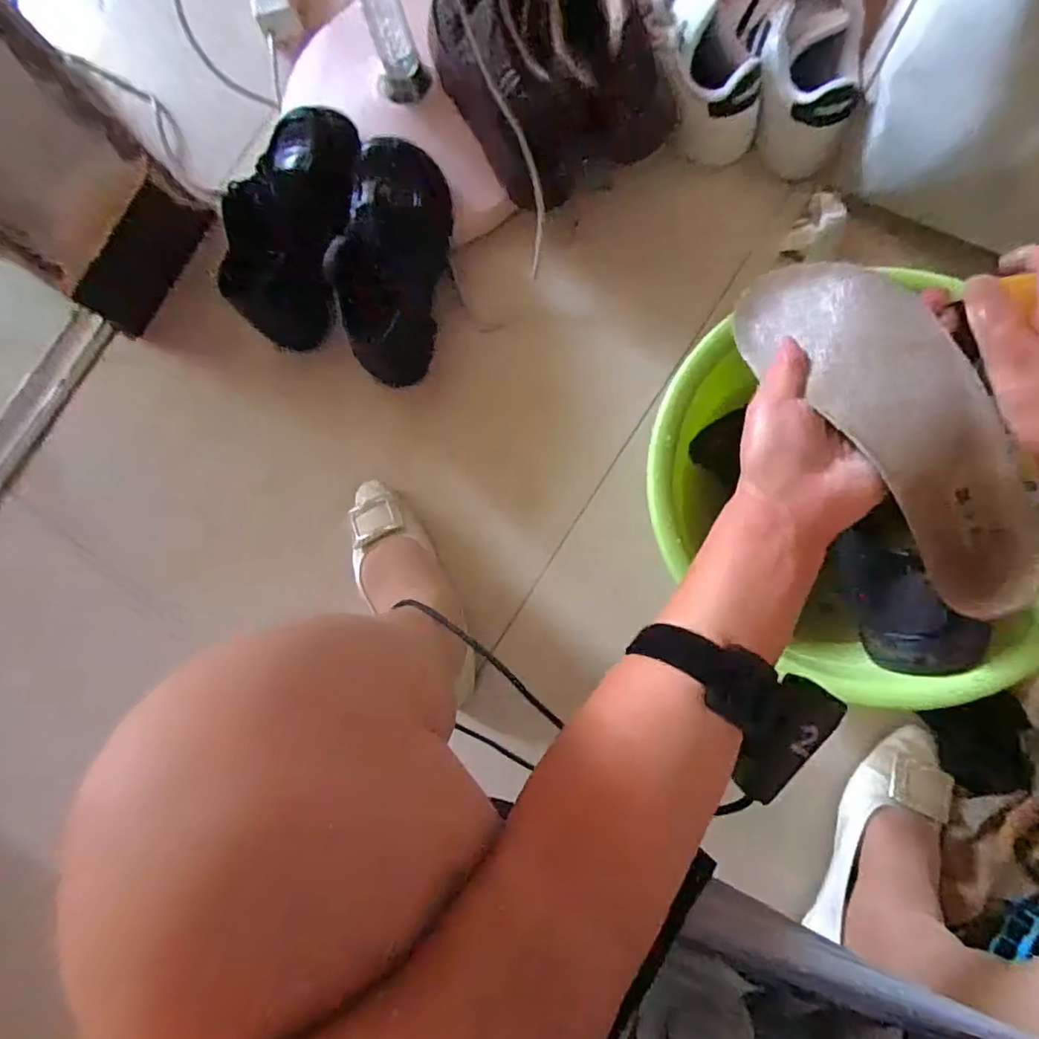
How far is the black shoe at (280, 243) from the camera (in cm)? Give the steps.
Edges: (311, 106), (274, 344)
True size across the view ≈ 27.0 cm
Apparent size = √((311 − 274)² + (344 − 106)²) = 241 px
Focal length ≈ 590 px
Depth = focal length × true size ÷ apparent size = 590 × 27.0 ÷ 241 = 66.1 cm
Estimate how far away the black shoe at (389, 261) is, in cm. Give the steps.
Edges: (412, 143), (367, 372)
True size across the view ≈ 25.5 cm
Apparent size = √((412 − 367)² + (372 − 143)²) = 233 px
Depth = focal length × true size ÷ apparent size = 590 × 25.5 ÷ 233 = 64.6 cm
